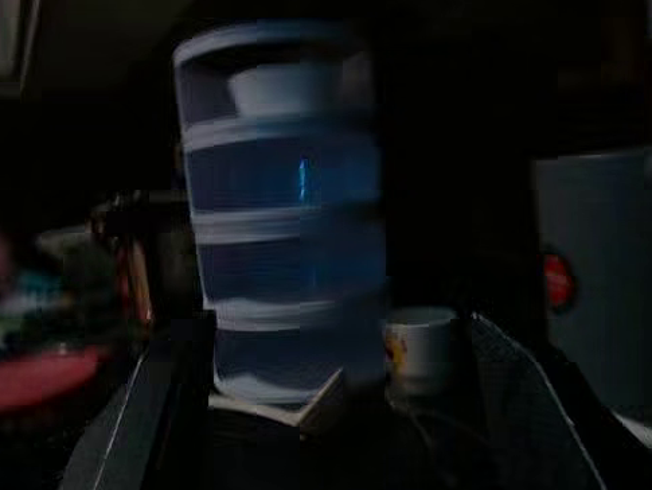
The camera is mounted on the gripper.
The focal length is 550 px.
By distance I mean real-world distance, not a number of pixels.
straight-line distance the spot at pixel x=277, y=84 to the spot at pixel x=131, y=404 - 51 centimetres.
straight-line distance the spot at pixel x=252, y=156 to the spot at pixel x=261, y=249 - 10 centimetres.
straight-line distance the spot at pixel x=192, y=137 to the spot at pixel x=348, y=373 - 30 centimetres.
